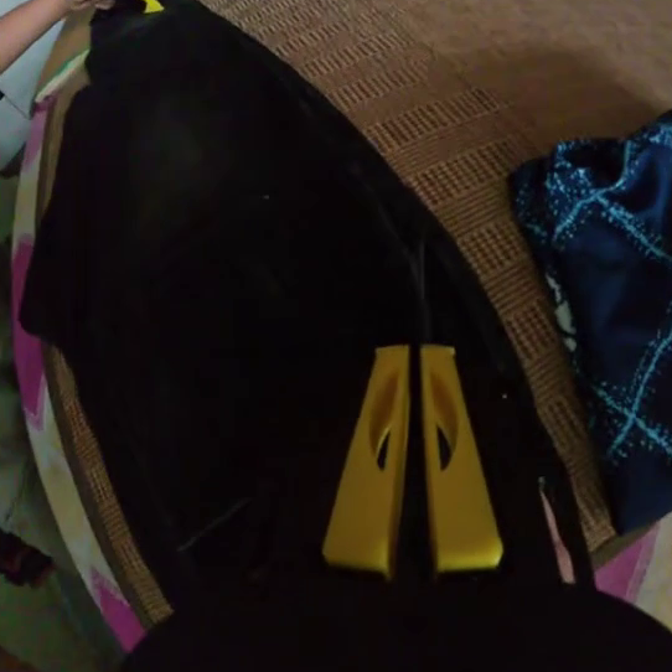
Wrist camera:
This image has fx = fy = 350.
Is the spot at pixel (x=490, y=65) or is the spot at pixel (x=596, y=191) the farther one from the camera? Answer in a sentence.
The spot at pixel (x=490, y=65) is the more distant one.

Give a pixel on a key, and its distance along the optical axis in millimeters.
I don't see the key anywhere in the frame.

